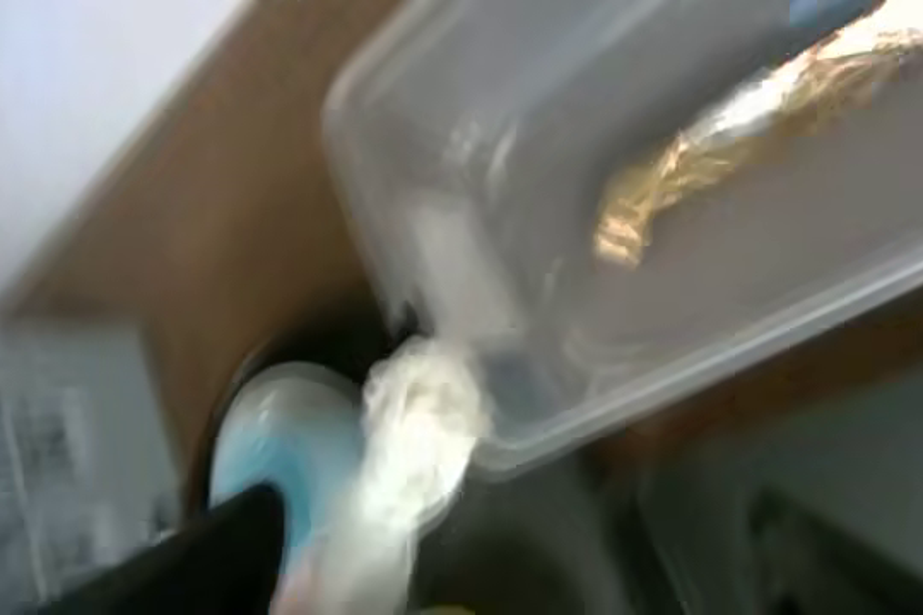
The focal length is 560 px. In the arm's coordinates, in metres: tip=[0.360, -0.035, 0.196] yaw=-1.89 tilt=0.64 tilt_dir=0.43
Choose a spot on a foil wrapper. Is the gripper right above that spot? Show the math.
Foil wrapper: at (787, 101)
Spot straight below the gripper: (702, 386)
Offset right in the image ≈ 0.041 m
Offset up in the image ≈ 0.124 m
Image right, in the arm's axes = (cos(yaw), sin(yaw)) = (cos(-1.89), sin(-1.89)) = (-0.314, -0.949)
Image up, in the arm's axes = (-sin(yaw), cos(yaw)) = (0.949, -0.314)
Move = offset right · image right + offset up · image up = 0.041 · (-0.314, -0.949) + 0.124 · (0.949, -0.314) = (0.105, -0.078) m
Target = tip + move = (0.360, -0.035) + (0.105, -0.078) = (0.465, -0.113) m
Length of the move = √(0.105² + (-0.078)²) = 0.131 m
Lined up (within 0.02 m)? 0.131 ≥ 0.02, so no
